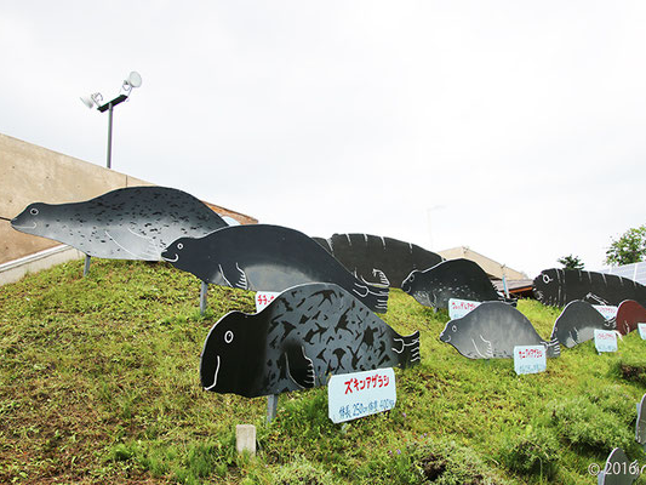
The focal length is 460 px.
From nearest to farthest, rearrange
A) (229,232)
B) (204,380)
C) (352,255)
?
(204,380) → (229,232) → (352,255)

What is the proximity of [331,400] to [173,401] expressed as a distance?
52.1 inches

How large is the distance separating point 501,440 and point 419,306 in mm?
4067

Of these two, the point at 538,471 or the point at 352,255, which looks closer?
the point at 538,471

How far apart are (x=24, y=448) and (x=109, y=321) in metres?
2.18

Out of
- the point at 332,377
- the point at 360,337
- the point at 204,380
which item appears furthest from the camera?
the point at 360,337

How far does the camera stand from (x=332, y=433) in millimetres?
3526

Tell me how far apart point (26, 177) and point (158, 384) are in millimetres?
6043

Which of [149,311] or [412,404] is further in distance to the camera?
[149,311]

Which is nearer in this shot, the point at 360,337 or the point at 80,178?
the point at 360,337

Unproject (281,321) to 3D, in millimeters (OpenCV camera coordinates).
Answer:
(-316, 615, 3551)

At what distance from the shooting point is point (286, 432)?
11.3 ft

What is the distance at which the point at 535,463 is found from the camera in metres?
3.42

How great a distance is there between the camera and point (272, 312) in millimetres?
3495

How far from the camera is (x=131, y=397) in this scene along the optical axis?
12.5 ft

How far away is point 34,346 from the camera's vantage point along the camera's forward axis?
4.66 m

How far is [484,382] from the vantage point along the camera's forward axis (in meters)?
4.97

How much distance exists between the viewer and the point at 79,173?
8.97 m

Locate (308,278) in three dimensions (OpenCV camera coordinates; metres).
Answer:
(-0.17, 0.44, 5.56)

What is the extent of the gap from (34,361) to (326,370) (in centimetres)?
277

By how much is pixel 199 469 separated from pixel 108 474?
1.88 feet

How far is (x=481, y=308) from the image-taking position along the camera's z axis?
5669 mm

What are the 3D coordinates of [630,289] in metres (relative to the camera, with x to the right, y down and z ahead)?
(7.18, 1.09, 10.41)
